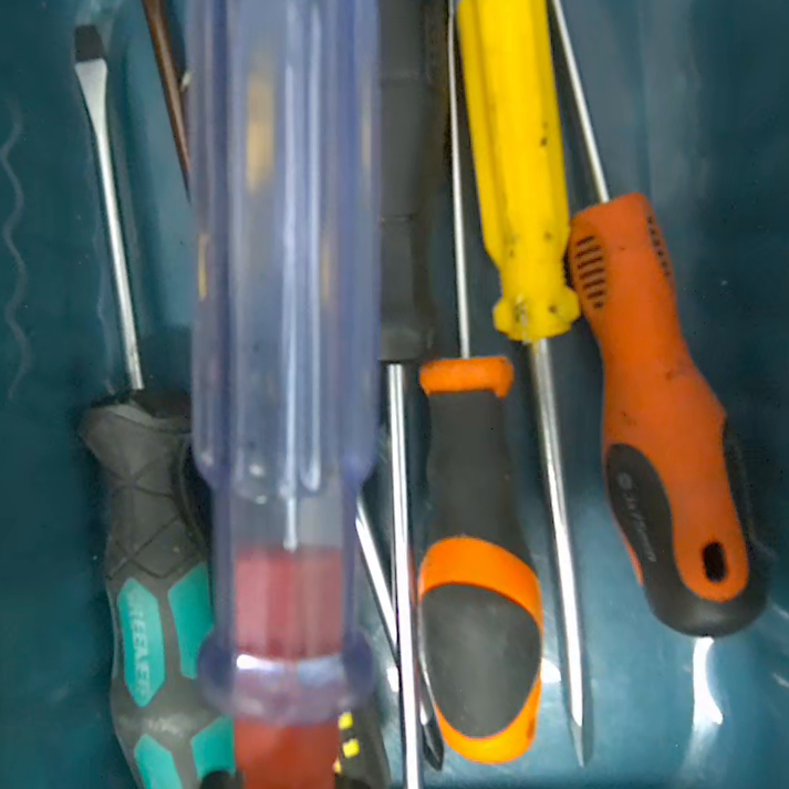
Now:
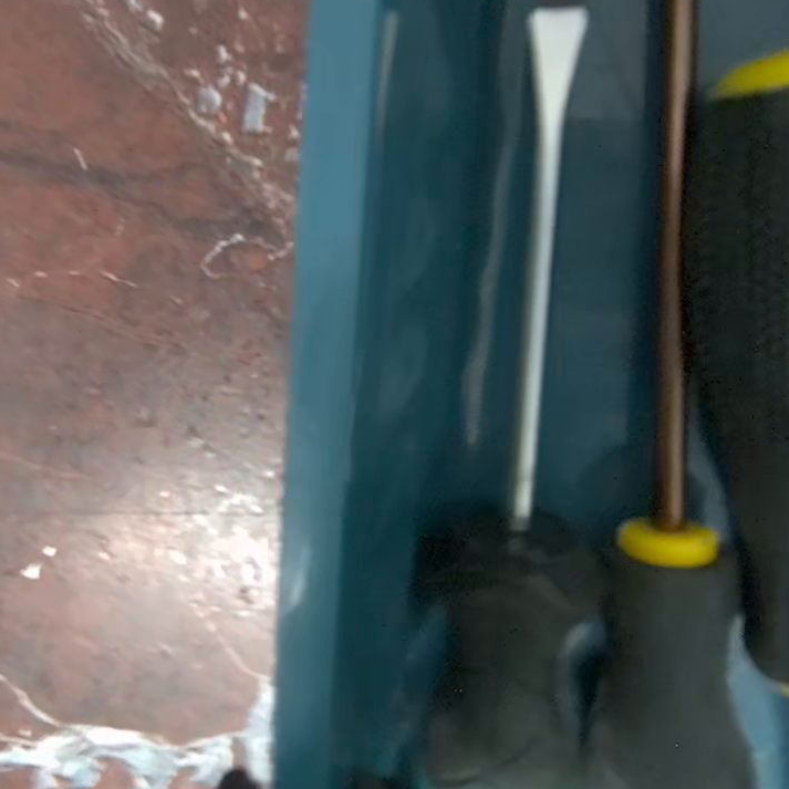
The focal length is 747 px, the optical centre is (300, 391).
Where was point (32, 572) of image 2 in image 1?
out of view
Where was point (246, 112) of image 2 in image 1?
out of view
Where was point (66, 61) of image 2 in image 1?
out of view
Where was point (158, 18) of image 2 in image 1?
out of view
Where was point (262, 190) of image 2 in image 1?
out of view
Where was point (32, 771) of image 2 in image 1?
out of view
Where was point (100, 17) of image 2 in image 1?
out of view
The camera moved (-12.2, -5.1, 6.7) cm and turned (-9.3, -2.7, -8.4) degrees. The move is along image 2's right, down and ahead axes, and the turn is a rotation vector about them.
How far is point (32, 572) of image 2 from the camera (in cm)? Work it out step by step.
Same point in image 1: out of view, so can't triangulate
Depth by eye ≈ 15.6 cm
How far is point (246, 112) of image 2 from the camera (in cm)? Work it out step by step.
Same point in image 1: out of view, so can't triangulate
Depth by eye ≈ 12.6 cm
